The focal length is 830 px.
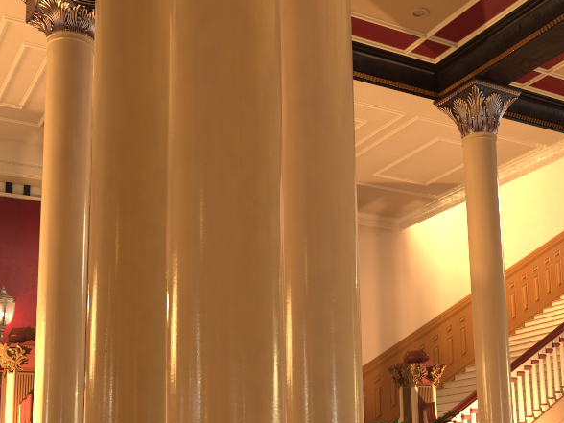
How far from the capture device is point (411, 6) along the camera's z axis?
803 cm

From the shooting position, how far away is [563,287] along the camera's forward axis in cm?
1611

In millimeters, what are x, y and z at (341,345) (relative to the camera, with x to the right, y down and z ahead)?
(257, 553, 3401)

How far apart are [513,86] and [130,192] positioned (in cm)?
657

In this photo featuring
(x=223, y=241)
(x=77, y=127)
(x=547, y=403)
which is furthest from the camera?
(x=547, y=403)

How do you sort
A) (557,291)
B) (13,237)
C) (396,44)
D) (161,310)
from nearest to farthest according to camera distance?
(161,310), (396,44), (13,237), (557,291)

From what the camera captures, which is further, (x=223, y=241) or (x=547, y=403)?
(x=547, y=403)

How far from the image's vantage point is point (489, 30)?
839 centimetres

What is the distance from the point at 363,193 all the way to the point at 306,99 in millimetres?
9590

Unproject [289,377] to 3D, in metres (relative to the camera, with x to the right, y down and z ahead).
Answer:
(0.04, 0.69, 3.41)

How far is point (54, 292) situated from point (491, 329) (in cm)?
426

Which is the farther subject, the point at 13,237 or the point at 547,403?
the point at 13,237

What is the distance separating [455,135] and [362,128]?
1295mm

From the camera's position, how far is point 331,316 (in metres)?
3.43

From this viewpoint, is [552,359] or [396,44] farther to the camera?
[552,359]

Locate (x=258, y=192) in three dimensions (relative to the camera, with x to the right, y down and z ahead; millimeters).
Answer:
(-65, -52, 2437)

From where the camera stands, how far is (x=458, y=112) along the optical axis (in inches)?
353

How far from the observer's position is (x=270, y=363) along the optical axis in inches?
90.6

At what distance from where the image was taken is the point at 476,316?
27.1ft

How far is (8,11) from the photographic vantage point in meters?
8.27

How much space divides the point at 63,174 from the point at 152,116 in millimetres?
3359

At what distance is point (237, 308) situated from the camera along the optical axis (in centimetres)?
230

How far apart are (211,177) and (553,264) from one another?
1486cm
